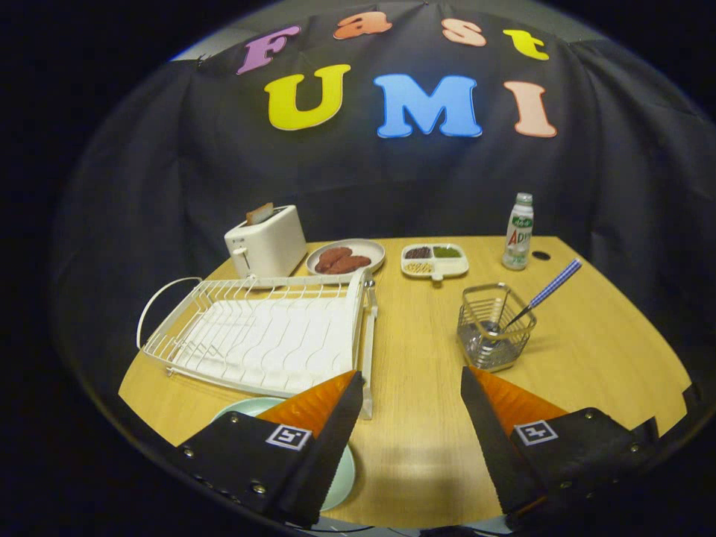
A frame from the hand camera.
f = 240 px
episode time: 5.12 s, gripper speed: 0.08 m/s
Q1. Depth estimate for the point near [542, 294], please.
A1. ~0.211 metres

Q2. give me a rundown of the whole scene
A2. A white toaster, a white dish rack, a plate of brown food, a divided dish, a bottle and a wire basket holding a utensil with a checkered handle are set out on a table. Colorful letters hang on a black cloth at the back. Two gripper fingers with orange inserts reach in from the bottom, over part of a pale green plate.

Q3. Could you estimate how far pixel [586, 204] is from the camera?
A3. ~0.574 metres

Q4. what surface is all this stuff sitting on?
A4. It's on a light wood-grain table with a dark cloth hung behind it.

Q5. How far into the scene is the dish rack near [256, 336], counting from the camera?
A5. ~0.399 metres

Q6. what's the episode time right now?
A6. The episode time is 5.12 s.

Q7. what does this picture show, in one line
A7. A fisheye view past two gripper fingers of a tabletop with kitchen items, with colorful letters on a black backdrop.

